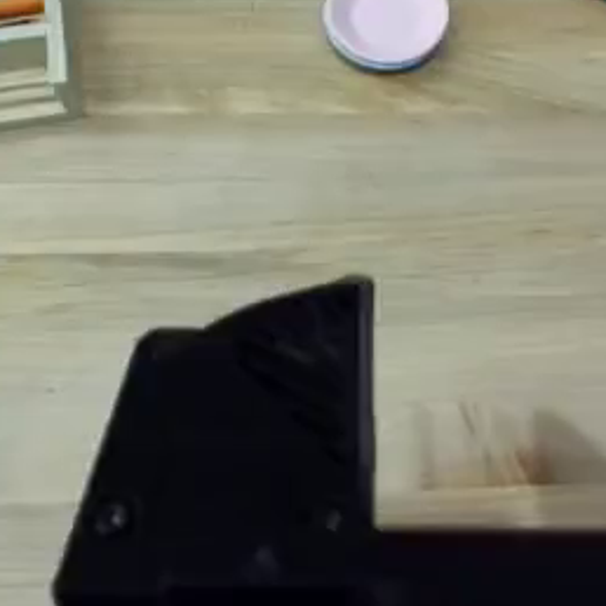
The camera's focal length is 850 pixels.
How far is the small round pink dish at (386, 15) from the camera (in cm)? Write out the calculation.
Actual size ≈ 8.1 cm
Edge pixels: (322, 14), (447, 14)
Apparent size = 447 − 322 = 125 px
Depth = focal length × actual size / apparent size = 850 × 8.1 / 125 = 55.1 cm
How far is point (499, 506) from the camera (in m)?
0.455
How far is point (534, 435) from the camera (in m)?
0.470
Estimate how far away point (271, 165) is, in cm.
52.6
